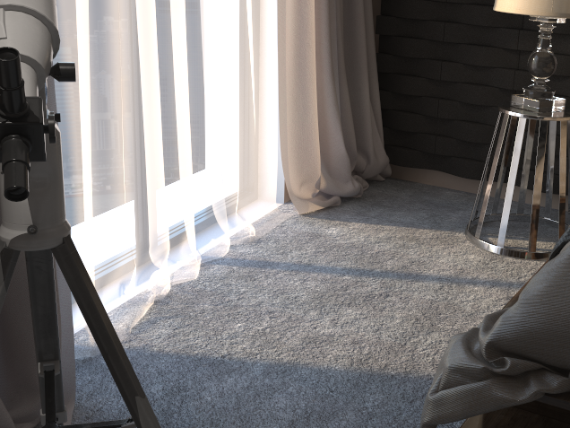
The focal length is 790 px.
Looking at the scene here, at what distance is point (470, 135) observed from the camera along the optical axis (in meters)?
4.02

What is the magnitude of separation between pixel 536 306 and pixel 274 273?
145 centimetres

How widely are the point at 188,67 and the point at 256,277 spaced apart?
0.81m

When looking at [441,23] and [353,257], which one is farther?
[441,23]

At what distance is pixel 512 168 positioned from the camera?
128 inches

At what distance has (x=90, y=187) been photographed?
2.43 metres

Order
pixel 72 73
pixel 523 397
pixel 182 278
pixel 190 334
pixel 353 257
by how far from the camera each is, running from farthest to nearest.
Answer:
pixel 353 257 → pixel 182 278 → pixel 190 334 → pixel 523 397 → pixel 72 73

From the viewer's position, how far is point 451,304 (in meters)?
2.82

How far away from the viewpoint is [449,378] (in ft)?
6.07

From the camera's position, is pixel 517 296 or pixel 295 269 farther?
pixel 295 269

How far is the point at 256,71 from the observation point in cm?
341

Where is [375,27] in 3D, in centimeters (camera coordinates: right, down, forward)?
(49, -100, 418)

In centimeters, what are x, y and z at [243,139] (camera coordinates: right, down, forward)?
(-17, -31, 336)

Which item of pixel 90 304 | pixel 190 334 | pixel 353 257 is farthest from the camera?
pixel 353 257

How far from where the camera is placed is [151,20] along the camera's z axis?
2.53 metres

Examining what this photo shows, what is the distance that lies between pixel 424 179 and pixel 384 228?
83cm

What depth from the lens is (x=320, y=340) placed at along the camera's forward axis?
8.40 ft

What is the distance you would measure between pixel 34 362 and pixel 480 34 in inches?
110

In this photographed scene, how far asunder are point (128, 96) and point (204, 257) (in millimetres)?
852

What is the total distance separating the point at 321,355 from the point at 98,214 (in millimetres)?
828

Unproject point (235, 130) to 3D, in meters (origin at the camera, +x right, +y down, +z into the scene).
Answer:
(-0.19, -0.33, 3.21)

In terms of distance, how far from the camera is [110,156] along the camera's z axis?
254 centimetres

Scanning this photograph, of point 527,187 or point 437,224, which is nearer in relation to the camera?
point 437,224
